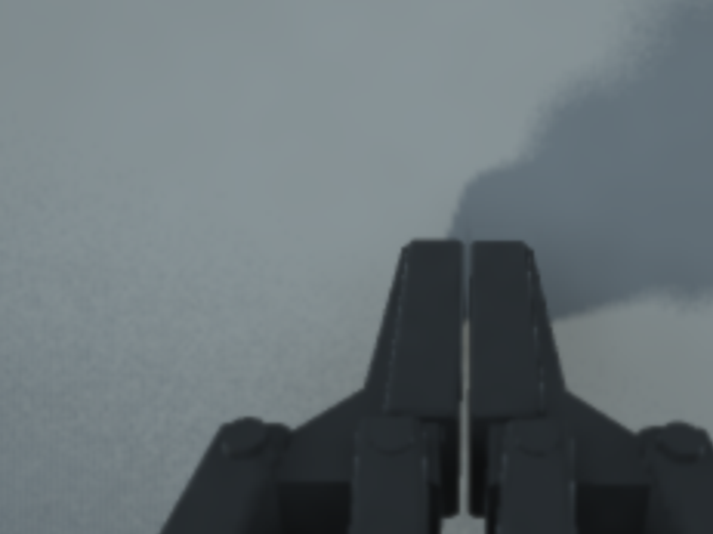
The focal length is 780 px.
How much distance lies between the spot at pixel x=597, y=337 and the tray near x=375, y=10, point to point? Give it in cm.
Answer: 6.7 cm.
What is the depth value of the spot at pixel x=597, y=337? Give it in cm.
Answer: 12.1 cm.
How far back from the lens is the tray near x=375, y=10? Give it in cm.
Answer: 13.3 cm.
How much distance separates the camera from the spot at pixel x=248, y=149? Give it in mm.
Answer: 140 mm.
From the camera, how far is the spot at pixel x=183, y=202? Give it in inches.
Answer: 5.6 in.
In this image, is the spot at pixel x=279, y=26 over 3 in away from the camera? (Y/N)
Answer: Y.
